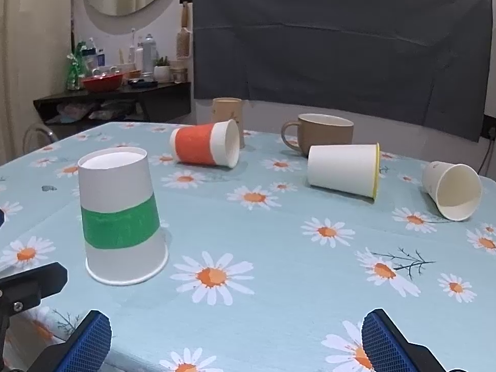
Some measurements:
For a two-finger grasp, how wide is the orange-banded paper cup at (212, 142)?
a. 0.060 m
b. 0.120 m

a

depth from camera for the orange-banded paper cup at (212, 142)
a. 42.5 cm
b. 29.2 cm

a

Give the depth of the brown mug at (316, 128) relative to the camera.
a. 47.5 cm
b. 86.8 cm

a

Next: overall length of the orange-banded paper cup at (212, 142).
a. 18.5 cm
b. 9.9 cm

b

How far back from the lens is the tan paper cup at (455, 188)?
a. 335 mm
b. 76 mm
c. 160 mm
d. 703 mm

a

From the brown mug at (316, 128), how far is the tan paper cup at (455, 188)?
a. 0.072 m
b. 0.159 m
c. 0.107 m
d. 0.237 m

d

